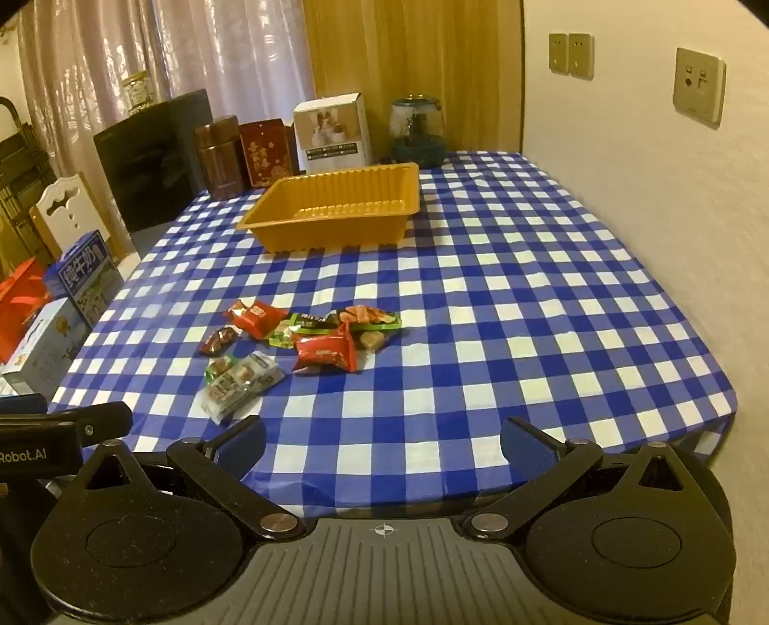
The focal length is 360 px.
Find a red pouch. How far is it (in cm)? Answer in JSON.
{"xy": [335, 348], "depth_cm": 34.6}
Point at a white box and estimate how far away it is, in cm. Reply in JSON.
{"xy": [332, 129], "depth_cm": 65.4}
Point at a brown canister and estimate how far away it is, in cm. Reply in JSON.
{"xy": [217, 140], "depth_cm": 66.9}
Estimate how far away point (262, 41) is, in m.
1.163
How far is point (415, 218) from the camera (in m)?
0.580
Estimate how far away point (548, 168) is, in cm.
71.0
